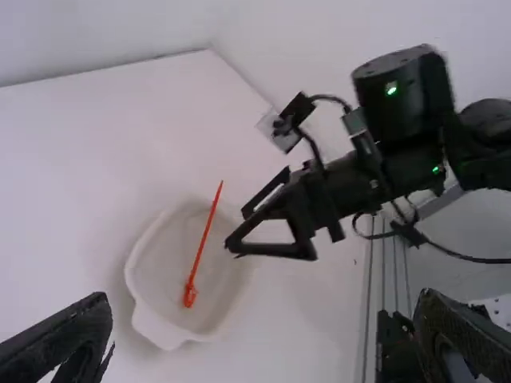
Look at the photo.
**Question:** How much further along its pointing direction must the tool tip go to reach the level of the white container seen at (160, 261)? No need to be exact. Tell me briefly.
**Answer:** Roughly 25 centimeters.

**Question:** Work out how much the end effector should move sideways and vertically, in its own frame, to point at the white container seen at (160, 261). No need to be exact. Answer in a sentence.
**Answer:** Move the gripper 13 centimeters left and 18 centimeters down.

